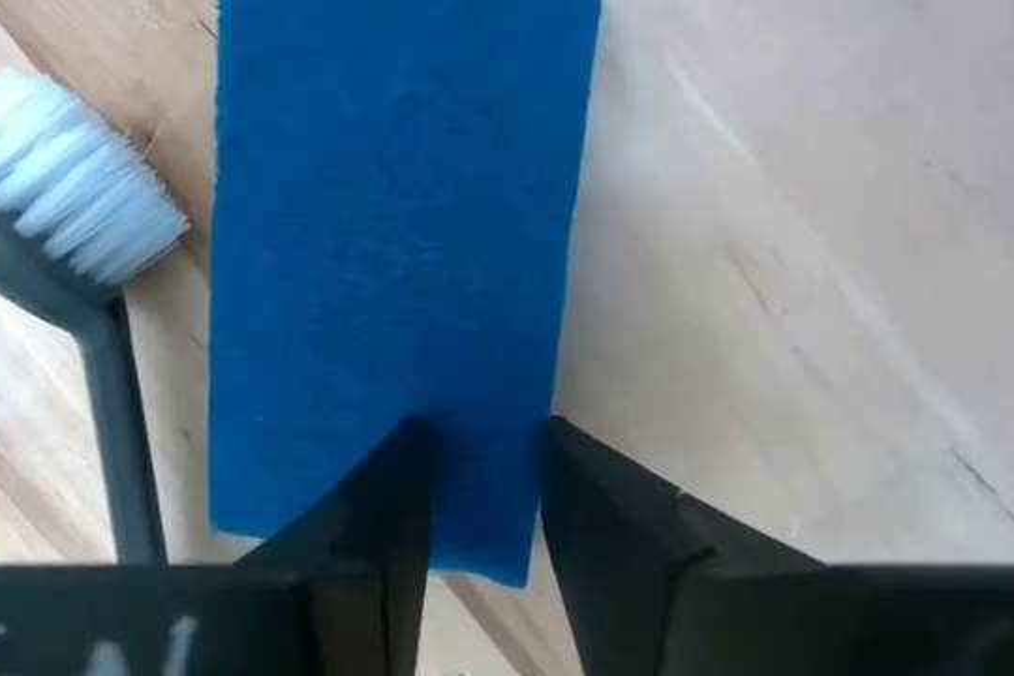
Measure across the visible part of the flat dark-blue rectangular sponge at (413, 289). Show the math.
True size ≈ 6.2 cm
Edges: (213, 284), (564, 294)
Size in the image = √((564 - 213)² + (294 - 284)²) = 351 px
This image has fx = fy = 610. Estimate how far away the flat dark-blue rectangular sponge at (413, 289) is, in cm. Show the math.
Depth = focal length × true size / size in the image = 610 × 6.2 / 351 = 10.8 cm
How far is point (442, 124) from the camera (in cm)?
9.9
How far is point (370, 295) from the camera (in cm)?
10.5
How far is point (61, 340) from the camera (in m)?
0.14
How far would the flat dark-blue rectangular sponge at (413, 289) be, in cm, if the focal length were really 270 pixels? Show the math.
Depth = focal length × true size / size in the image = 270 × 6.2 / 351 = 4.8 cm
